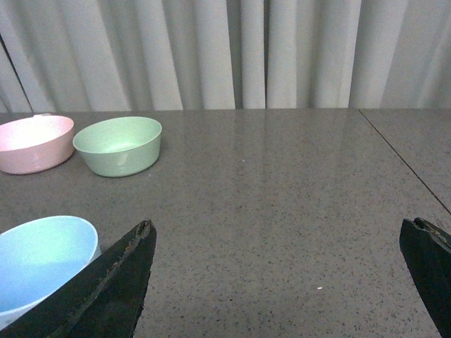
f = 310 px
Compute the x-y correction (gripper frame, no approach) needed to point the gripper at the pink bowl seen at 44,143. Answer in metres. It's 0.276 m left and 0.115 m down.
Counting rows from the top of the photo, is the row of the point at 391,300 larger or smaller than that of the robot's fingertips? The row number is larger for the point at 391,300.
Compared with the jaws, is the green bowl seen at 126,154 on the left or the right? The answer is left.
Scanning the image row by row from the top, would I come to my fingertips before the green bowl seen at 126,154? No.
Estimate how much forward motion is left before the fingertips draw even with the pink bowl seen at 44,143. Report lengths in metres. That'd be 0.281 m.
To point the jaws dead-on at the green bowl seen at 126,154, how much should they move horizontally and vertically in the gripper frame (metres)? You'd move 0.159 m left and 0.118 m down.
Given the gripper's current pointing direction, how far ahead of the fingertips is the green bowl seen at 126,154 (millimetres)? 259 mm from the fingertips.
